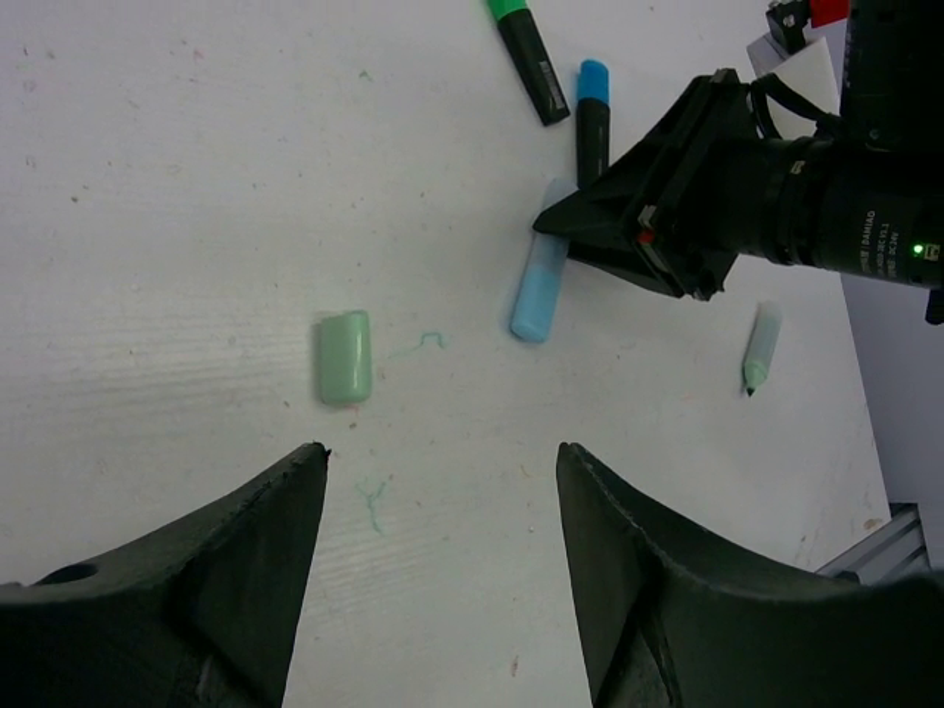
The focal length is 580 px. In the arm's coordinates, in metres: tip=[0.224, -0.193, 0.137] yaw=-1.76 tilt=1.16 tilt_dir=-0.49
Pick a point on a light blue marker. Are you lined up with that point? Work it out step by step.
Light blue marker: at (536, 306)
Going straight down, the gripper lands at: (290, 466)
Gap right in the image ≈ 0.130 m
Gap up in the image ≈ 0.094 m
Image right, in the arm's axes = (cos(yaw), sin(yaw)) = (cos(-1.76), sin(-1.76)) = (-0.188, -0.982)
Image up, in the arm's axes = (-sin(yaw), cos(yaw)) = (0.982, -0.188)
Move = gap right · image right + gap up · image up = 0.130 · (-0.188, -0.982) + 0.094 · (0.982, -0.188) = (0.068, -0.145) m
Target = tip + move = (0.224, -0.193) + (0.068, -0.145) = (0.292, -0.338) m
Distance to move = √(0.068² + (-0.145)²) = 0.160 m
Lined up (within 0.02 m)? 0.160 ≥ 0.02, so no
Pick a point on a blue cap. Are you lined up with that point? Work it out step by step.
Blue cap: at (595, 74)
Going straight down, the gripper lands at: (290, 466)
Gap right in the image ≈ 0.186 m
Gap up in the image ≈ 0.276 m
Image right, in the arm's axes = (cos(yaw), sin(yaw)) = (cos(-1.76), sin(-1.76)) = (-0.188, -0.982)
Image up, in the arm's axes = (-sin(yaw), cos(yaw)) = (0.982, -0.188)
Move = gap right · image right + gap up · image up = 0.186 · (-0.188, -0.982) + 0.276 · (0.982, -0.188) = (0.236, -0.235) m
Target = tip + move = (0.224, -0.193) + (0.236, -0.235) = (0.460, -0.428) m
Distance to move = √(0.236² + (-0.235)²) = 0.333 m
Lined up (within 0.02 m)? 0.333 ≥ 0.02, so no
